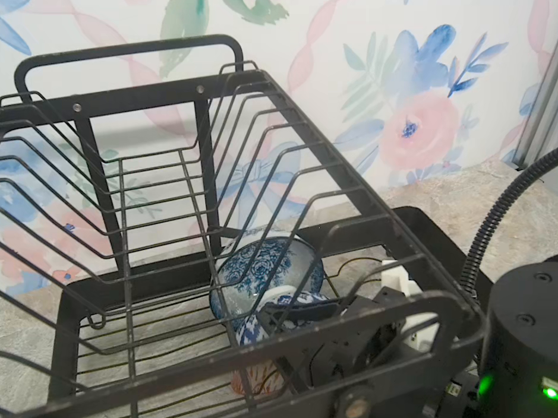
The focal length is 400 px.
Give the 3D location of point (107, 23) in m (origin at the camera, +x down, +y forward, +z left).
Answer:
(-0.171, 0.390, 0.170)

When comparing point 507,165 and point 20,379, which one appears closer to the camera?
point 20,379

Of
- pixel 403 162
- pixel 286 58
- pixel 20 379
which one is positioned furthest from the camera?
pixel 403 162

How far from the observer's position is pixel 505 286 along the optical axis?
0.169 meters

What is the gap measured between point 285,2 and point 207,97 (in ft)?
0.619

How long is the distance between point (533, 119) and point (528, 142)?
39mm

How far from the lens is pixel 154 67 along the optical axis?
0.428 m

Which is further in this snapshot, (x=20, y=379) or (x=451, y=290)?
(x=20, y=379)

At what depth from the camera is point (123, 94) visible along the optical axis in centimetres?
31.1

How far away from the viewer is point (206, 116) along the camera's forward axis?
1.117 feet

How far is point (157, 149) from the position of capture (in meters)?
0.476

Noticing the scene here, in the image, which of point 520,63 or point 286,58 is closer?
point 286,58

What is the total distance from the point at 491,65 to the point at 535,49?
0.081 m

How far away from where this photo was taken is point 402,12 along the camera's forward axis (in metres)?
0.513

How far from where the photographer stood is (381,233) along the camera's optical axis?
18.5 cm

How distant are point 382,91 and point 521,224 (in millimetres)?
263

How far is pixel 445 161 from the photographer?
27.03 inches

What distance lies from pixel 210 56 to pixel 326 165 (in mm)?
283

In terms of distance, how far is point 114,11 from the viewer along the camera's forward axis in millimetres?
388

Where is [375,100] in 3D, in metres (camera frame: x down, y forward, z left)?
(-0.141, 0.566, -0.132)

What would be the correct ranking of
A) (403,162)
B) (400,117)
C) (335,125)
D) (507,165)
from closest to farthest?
(335,125)
(400,117)
(403,162)
(507,165)

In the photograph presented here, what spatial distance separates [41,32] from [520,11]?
0.609 metres

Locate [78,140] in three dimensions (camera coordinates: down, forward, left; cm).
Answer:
(-5.8, 35.8, 18.5)
